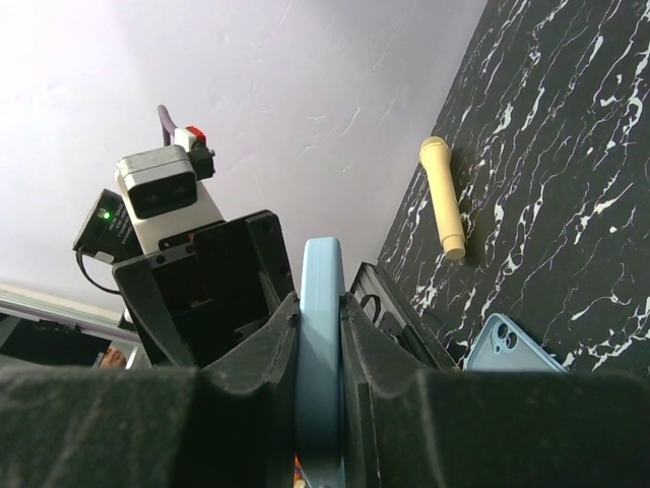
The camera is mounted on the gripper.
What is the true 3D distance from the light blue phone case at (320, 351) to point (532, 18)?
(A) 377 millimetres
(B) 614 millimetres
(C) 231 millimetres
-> B
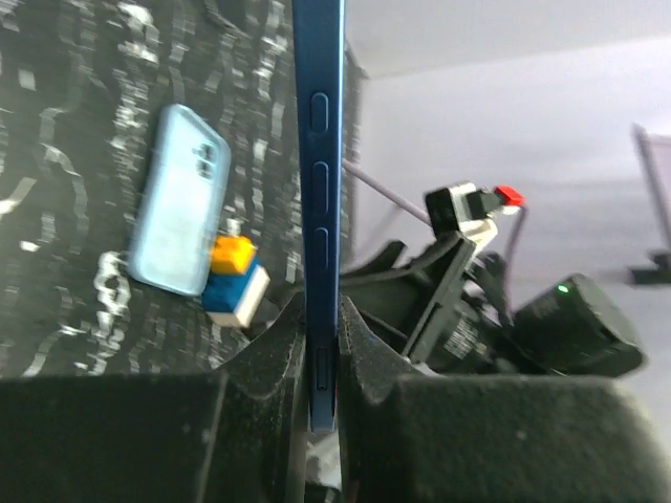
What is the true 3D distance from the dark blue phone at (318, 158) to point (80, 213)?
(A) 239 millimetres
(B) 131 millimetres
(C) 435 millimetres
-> A
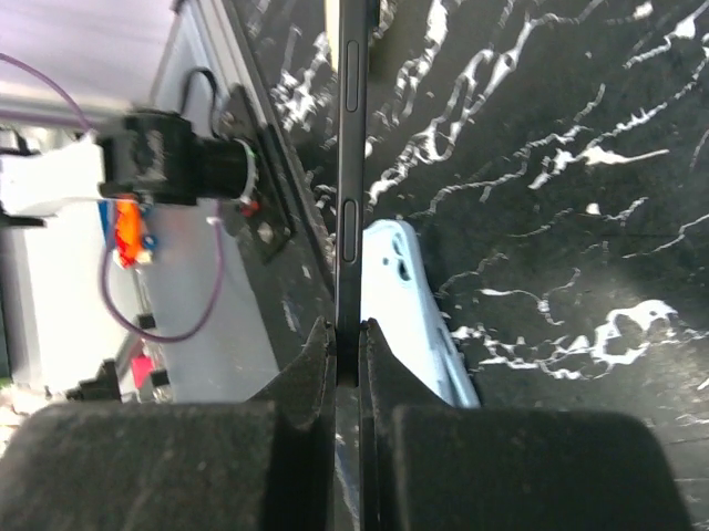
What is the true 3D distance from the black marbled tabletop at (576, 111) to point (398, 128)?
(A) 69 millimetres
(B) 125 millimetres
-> B
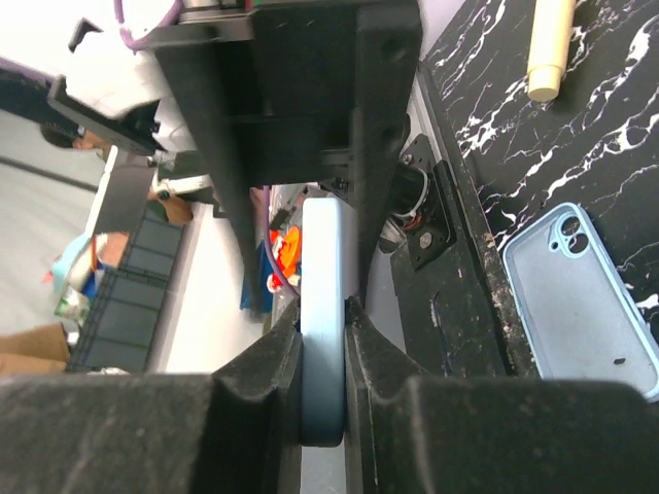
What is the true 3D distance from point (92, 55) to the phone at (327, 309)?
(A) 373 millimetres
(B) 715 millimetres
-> A
